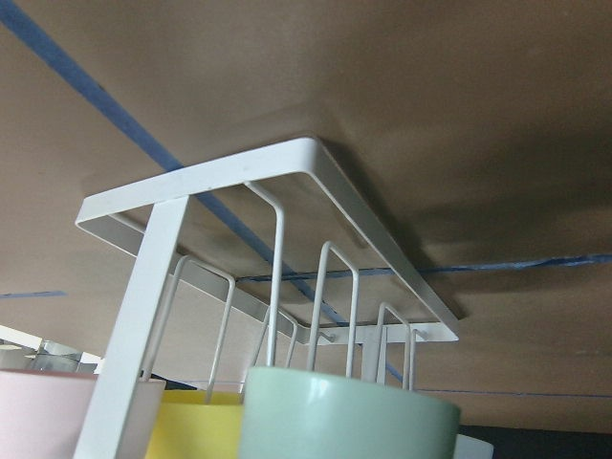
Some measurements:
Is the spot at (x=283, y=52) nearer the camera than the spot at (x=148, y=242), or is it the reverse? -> The spot at (x=283, y=52).
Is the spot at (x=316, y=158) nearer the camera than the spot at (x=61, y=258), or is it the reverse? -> The spot at (x=316, y=158).
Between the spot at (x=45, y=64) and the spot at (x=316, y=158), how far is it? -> 9.3 cm.
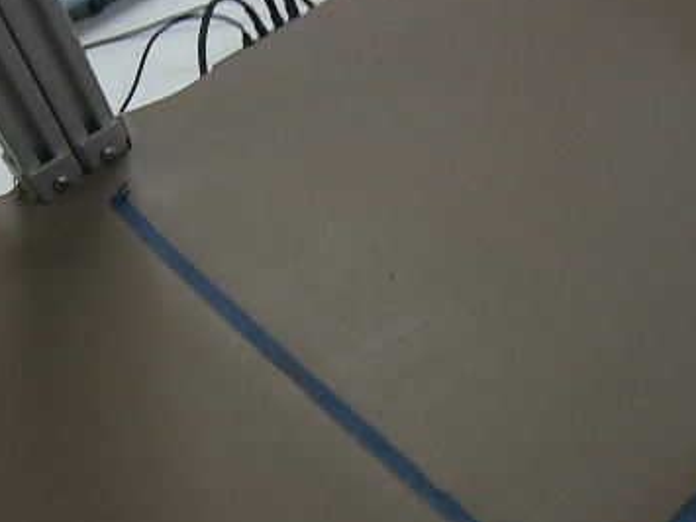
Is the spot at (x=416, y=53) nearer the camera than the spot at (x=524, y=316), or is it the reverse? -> The spot at (x=524, y=316).
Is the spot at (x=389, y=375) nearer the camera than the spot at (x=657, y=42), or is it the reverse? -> The spot at (x=389, y=375).
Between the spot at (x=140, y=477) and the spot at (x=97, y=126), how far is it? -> 21.6 cm.
